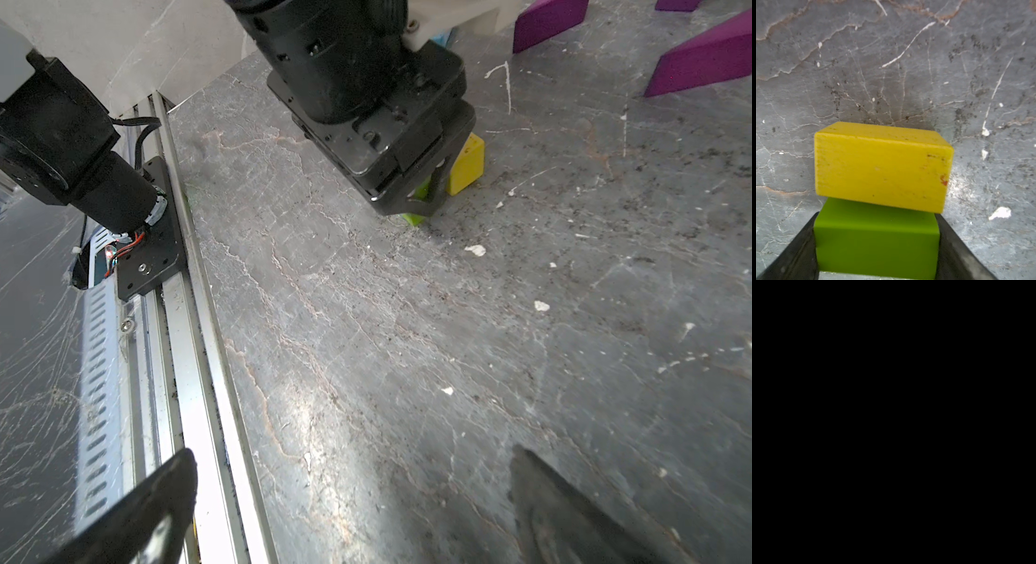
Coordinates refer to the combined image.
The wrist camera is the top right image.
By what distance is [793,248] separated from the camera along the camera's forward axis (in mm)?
66

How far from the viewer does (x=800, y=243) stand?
7.0 centimetres

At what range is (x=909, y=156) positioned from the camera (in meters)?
0.066

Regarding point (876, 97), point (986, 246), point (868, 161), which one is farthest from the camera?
point (986, 246)

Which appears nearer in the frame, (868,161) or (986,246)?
(868,161)

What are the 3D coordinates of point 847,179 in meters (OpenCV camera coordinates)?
(-0.022, 0.016, 0.069)

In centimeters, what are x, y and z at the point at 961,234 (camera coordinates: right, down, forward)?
(4.2, 5.8, 11.1)

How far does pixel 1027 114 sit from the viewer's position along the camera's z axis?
92 millimetres

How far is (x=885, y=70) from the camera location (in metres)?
0.085

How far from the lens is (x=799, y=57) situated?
0.082 metres

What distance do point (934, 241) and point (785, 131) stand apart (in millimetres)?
102

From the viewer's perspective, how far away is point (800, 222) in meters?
0.110

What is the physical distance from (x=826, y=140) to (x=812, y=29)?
6.1 centimetres

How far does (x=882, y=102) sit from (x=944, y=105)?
34 mm

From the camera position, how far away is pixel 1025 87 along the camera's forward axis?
0.088 meters

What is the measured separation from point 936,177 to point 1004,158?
5.3 cm

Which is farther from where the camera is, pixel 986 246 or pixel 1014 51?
pixel 986 246

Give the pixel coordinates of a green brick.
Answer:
(875,242)
